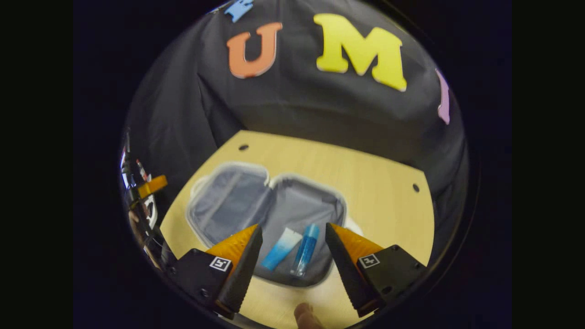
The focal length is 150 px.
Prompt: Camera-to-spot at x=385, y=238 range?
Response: 33.4 cm.

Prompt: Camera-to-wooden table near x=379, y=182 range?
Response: 48.3 cm.

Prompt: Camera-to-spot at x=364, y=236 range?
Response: 34.9 cm.

